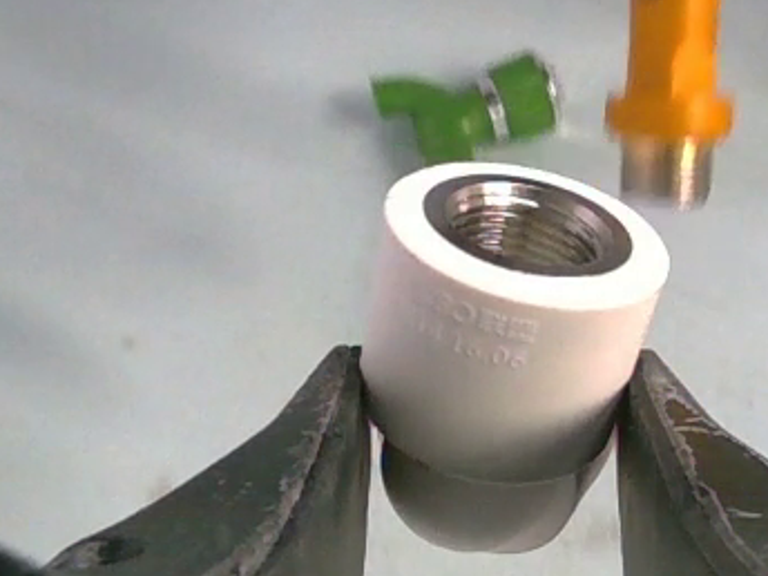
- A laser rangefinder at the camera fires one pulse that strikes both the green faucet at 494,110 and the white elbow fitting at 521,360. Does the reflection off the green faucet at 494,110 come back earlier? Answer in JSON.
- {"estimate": "no"}
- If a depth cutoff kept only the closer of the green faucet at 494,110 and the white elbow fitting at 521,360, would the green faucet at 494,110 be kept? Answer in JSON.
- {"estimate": "no"}
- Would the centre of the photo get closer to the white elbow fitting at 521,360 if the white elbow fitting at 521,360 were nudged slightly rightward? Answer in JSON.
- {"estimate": "no"}
